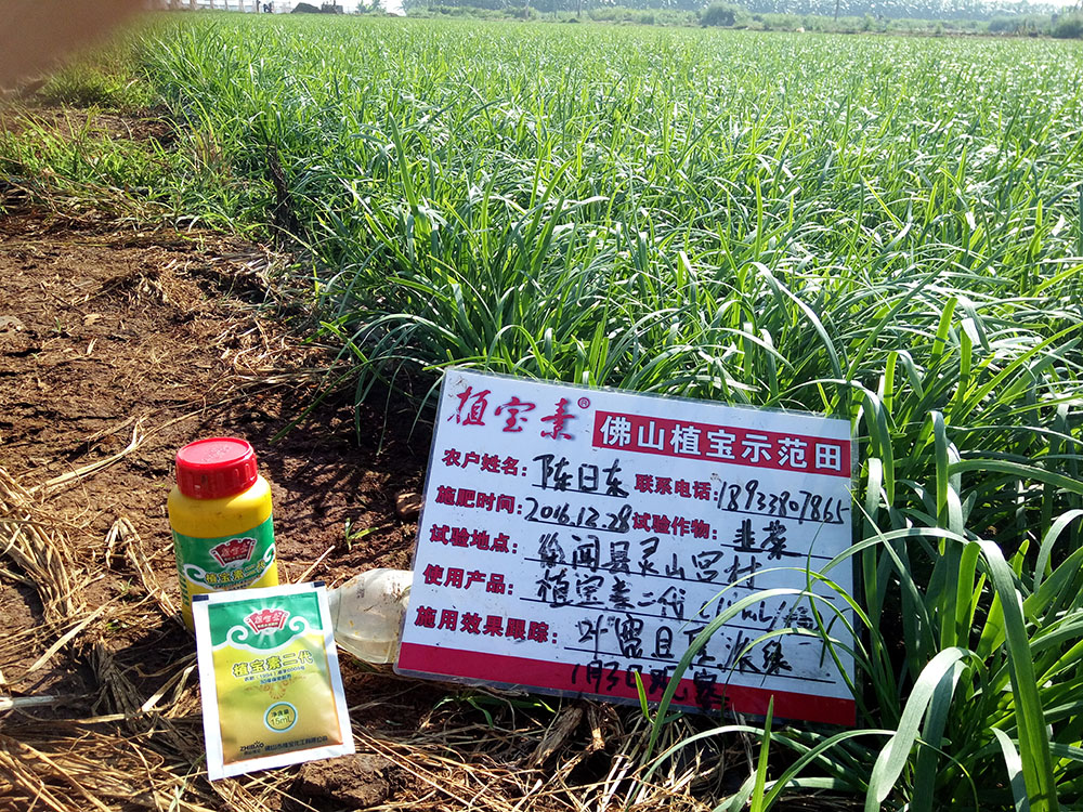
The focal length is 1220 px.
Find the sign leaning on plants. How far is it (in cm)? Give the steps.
Pixel: (634, 547)
Edge pixels: (422, 518), (851, 579)
Span in pixels = √((851 - 422)² + (579 - 518)²) = 433 px
Actual span ≈ 32.3 cm
Distance from the camera = focal length × actual span / span in pixels = 1220 × 32.3 / 433 = 91.0 cm
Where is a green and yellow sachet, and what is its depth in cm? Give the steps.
Pixel: (270, 679)
Edge pixels: (259, 590), (278, 765)
Span in pixels = √((278 - 259)² + (765 - 590)²) = 176 px
Actual span ≈ 12.2 cm
Distance from the camera = focal length × actual span / span in pixels = 1220 × 12.2 / 176 = 84.6 cm
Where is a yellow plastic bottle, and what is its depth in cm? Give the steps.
Pixel: (220, 520)
Edge pixels: (192, 626), (218, 437)
Span in pixels = √((218 - 192)² + (626 - 437)²) = 191 px
Actual span ≈ 13.7 cm
Distance from the camera = focal length × actual span / span in pixels = 1220 × 13.7 / 191 = 87.5 cm
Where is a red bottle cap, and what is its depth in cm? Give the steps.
Pixel: (216, 468)
Edge pixels: (177, 474), (255, 461)
Span in pixels = √((255 - 177)² + (474 - 461)²) = 79 px
Actual span ≈ 5.6 cm
Distance from the camera = focal length × actual span / span in pixels = 1220 × 5.6 / 79 = 86.5 cm
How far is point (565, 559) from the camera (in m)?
0.90
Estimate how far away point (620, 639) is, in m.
0.89
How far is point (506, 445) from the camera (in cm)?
93.0
